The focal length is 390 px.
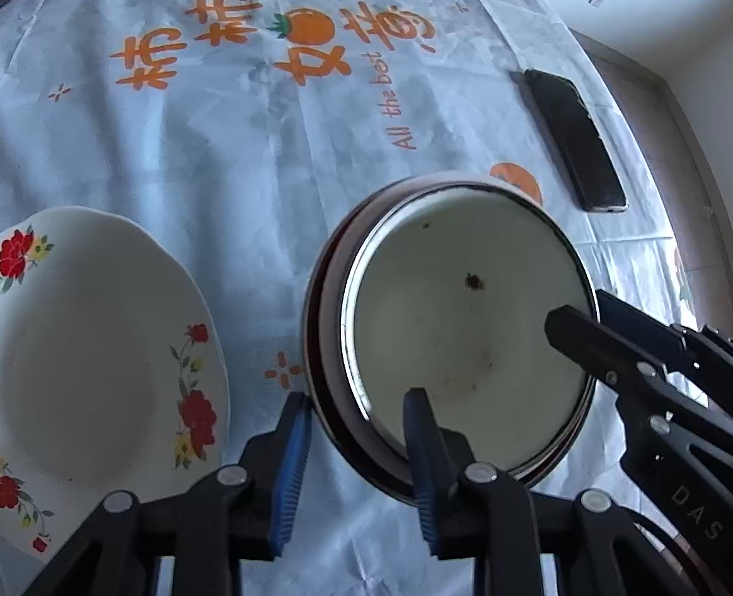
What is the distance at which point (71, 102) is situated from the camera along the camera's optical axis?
197 mm

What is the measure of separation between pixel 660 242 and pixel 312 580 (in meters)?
0.447

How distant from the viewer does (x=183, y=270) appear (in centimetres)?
15.5

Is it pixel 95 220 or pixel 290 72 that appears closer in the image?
pixel 95 220

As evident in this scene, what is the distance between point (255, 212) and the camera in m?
0.217

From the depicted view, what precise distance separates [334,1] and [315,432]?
363 millimetres

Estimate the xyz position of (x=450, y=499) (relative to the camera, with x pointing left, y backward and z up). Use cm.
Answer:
(-1.8, -7.3, -4.3)

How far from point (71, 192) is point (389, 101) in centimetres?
23.5

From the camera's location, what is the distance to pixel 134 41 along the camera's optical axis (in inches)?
8.72

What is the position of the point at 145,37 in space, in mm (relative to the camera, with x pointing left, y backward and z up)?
(181, -225, 217)

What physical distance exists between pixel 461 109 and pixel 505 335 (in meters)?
0.207

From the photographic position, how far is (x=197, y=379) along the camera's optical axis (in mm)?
153

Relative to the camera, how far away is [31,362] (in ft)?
0.480

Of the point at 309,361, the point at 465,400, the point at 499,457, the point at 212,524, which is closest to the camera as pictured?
the point at 212,524

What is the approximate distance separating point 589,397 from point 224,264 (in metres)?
0.195

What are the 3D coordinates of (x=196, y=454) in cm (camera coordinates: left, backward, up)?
(7.3, -14.4, -6.7)

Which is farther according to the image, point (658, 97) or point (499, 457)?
point (658, 97)

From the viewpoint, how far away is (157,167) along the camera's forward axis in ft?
0.677

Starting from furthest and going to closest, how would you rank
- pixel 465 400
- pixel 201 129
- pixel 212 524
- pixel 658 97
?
1. pixel 658 97
2. pixel 201 129
3. pixel 465 400
4. pixel 212 524

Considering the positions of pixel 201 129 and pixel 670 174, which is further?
pixel 670 174

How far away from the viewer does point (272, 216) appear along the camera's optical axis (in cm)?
22.0

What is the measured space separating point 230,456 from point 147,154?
0.191 metres

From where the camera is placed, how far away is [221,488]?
0.234 ft
